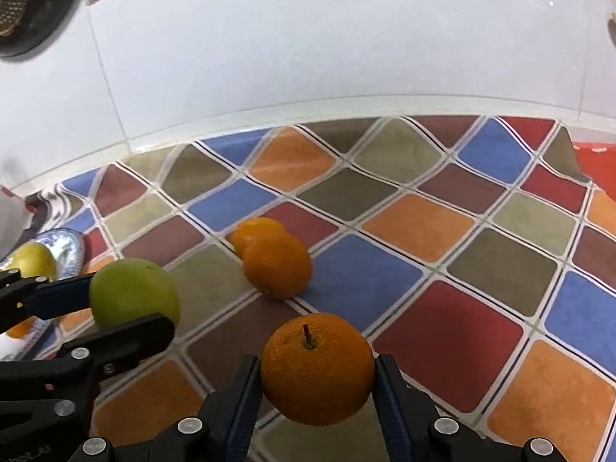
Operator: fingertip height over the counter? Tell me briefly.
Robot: The tips are 1.6 inches up.
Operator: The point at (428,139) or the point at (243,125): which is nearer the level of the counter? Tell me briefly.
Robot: It's the point at (428,139).
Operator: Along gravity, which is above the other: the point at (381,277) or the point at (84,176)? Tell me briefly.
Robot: It's the point at (84,176).
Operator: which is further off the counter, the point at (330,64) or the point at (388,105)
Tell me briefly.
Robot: The point at (330,64) is higher.
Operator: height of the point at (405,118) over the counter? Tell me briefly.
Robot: It's 1.7 inches up.
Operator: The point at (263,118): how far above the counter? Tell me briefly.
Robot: Its height is 1.9 inches.
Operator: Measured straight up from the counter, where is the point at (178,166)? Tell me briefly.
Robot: It's 0.9 inches up.
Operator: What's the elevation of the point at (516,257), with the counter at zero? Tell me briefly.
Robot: Its height is 0.0 inches.
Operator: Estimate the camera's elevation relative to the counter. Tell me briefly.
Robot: The camera is at 6.2 inches.
